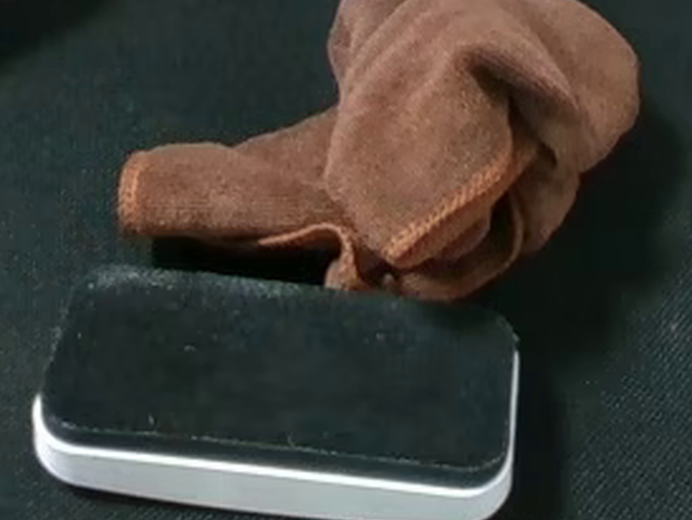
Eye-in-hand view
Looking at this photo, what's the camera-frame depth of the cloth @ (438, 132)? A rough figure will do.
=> 16 in
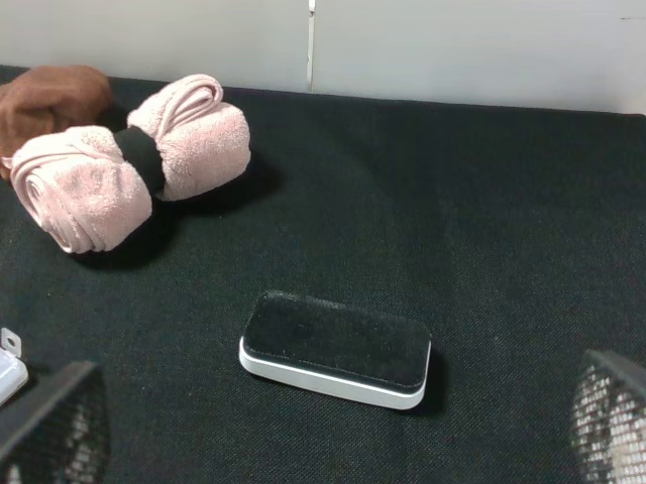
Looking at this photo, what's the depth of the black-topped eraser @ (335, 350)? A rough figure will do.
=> 16 in
